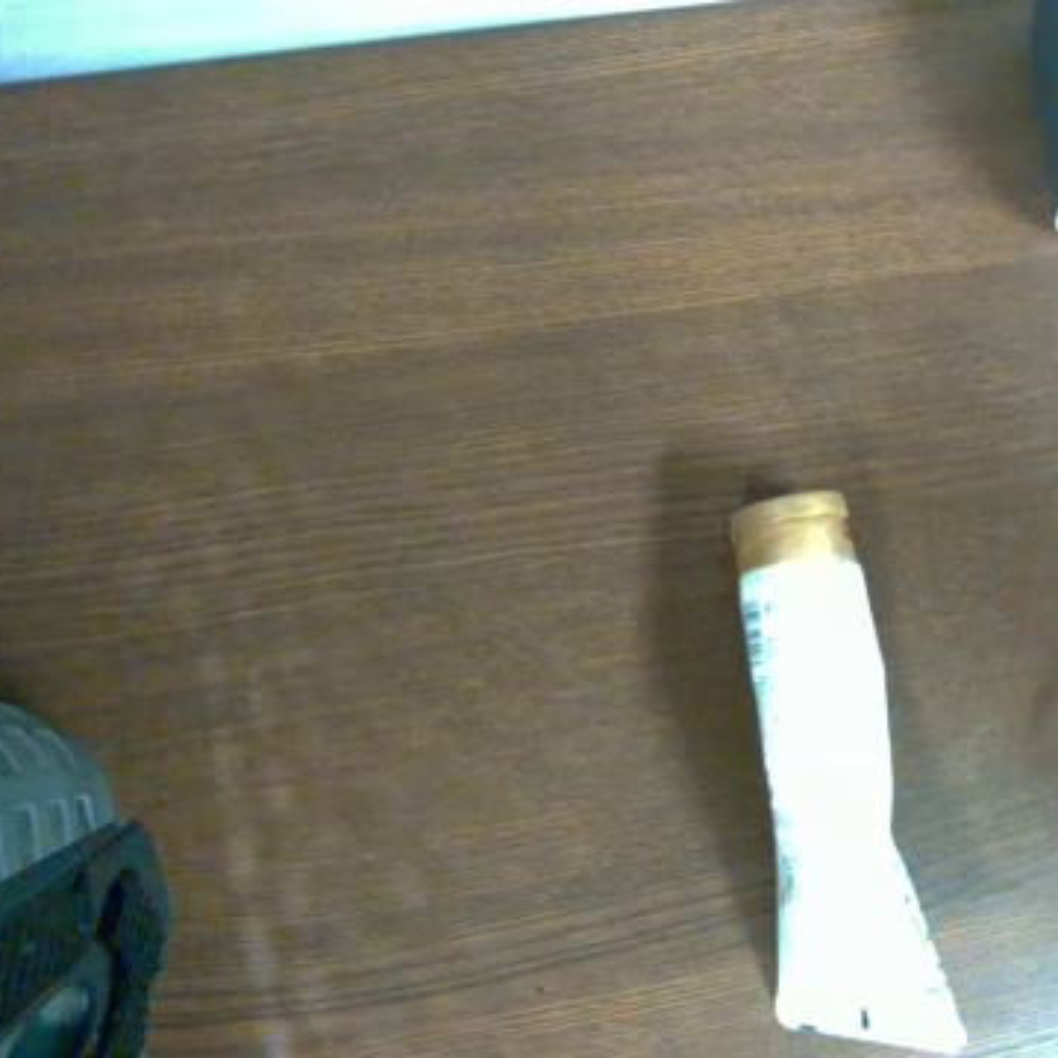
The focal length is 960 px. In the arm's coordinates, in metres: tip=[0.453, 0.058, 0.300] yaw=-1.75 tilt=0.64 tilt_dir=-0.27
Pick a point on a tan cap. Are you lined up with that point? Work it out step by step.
Tan cap: at (792, 527)
Where the gripper would land if it went straight down: (591, 743)
Gap right in the picture ≈ 0.078 m
Gap up in the picture ≈ 0.086 m
Picture right, in the arm's axes = (cos(yaw), sin(yaw)) = (cos(-1.75), sin(-1.75)) = (-0.178, -0.984)
Picture up, in the arm's axes = (-sin(yaw), cos(yaw)) = (0.984, -0.178)
Move = gap right × picture right + gap up × picture up = 0.078 × (-0.178, -0.984) + 0.086 × (0.984, -0.178) = (0.071, -0.092) m
Goal = tip + move = (0.453, 0.058) + (0.071, -0.092) = (0.524, -0.034) m
Length of the move = √(0.071² + (-0.092)²) = 0.116 m
Lined up (within 0.02 m)? 0.116 ≥ 0.02, so no
